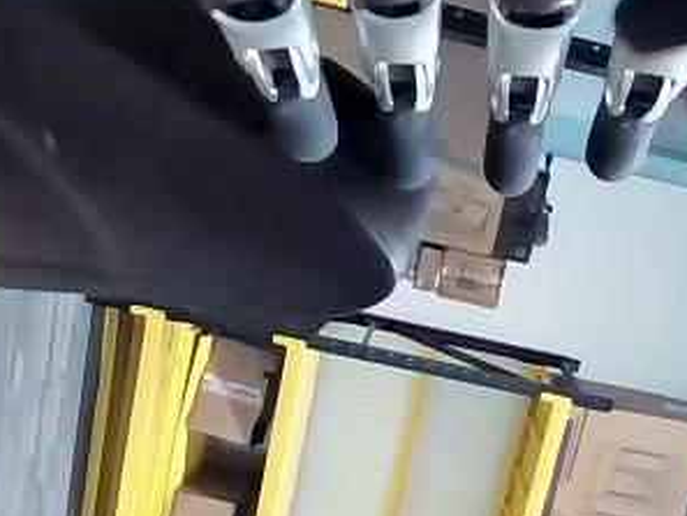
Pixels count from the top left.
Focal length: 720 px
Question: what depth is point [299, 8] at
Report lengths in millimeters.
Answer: Roughly 106 mm.

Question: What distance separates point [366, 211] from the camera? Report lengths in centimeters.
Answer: It's 15.6 cm away.

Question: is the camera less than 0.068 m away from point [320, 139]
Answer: nope

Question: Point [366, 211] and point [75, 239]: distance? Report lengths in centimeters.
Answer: The distance is about 6.5 cm.

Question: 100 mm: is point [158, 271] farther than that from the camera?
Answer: yep

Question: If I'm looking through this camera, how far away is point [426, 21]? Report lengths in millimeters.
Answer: Close to 115 mm.

